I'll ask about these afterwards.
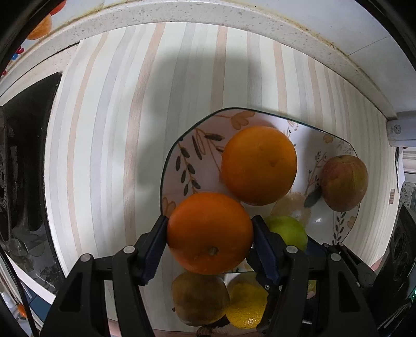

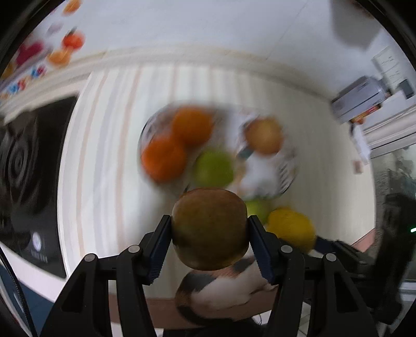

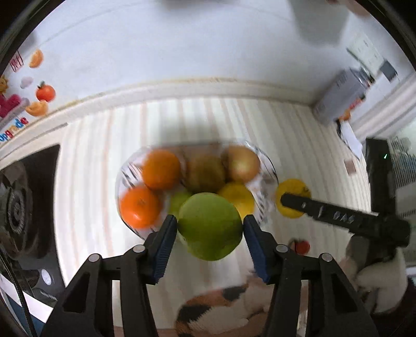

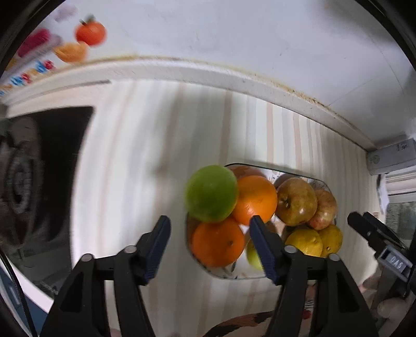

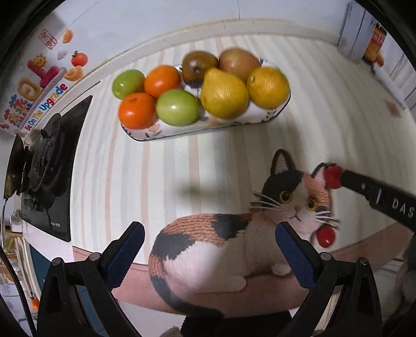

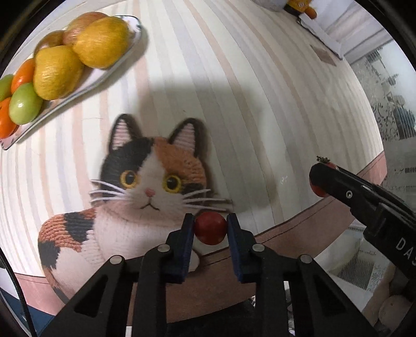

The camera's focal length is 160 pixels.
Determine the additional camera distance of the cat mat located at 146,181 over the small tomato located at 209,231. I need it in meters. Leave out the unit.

0.026

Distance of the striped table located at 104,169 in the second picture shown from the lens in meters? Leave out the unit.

0.236

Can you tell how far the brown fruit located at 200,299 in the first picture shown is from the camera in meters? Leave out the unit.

0.113

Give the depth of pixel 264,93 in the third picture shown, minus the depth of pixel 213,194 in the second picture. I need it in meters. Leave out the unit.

0.274

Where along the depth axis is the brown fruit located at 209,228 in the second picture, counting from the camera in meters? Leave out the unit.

0.088

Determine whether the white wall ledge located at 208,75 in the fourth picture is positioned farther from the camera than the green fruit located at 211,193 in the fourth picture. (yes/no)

Yes.

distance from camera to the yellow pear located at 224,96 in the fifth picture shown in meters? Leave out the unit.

0.167

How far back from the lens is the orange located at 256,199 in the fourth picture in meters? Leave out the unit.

0.181

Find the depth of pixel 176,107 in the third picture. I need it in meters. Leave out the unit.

0.328

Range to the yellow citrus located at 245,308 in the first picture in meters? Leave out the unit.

0.128

